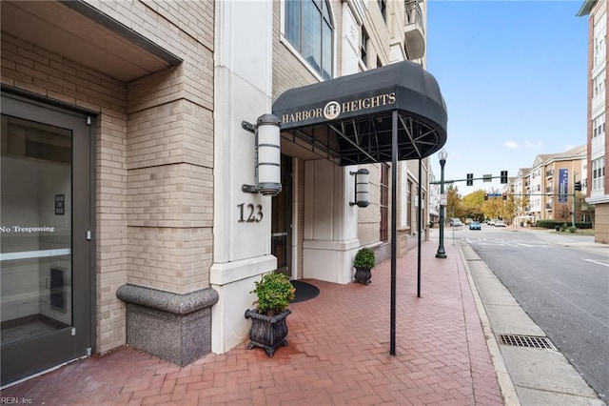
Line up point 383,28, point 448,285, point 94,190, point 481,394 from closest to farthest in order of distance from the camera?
point 481,394
point 94,190
point 448,285
point 383,28

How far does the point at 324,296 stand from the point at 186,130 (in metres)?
4.34

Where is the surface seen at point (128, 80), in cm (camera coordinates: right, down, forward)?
(-225, -157, 379)

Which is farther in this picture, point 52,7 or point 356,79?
point 356,79

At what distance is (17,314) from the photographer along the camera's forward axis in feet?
10.0

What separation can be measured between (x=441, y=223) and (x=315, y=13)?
33.3 feet

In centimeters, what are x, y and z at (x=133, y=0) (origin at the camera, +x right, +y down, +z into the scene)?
(-169, -200, 293)

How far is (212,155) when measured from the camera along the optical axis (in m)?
3.72

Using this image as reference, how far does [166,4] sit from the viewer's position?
325cm

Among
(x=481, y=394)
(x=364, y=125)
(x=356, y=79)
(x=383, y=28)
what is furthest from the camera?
(x=383, y=28)

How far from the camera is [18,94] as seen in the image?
2.89m

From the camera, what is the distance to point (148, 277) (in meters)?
3.56

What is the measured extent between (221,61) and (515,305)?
744 centimetres

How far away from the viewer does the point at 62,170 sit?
3334 mm

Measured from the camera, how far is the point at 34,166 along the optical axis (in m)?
3.16

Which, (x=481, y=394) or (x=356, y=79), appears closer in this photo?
(x=481, y=394)

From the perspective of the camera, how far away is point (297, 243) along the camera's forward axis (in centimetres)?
766

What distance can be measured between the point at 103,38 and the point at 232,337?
361 centimetres

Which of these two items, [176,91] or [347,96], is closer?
[176,91]

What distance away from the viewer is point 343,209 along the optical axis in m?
7.49

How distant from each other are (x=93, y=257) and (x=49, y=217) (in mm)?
628

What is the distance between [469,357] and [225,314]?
3079mm

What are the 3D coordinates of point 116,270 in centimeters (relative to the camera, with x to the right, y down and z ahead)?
(-234, 84, 369)
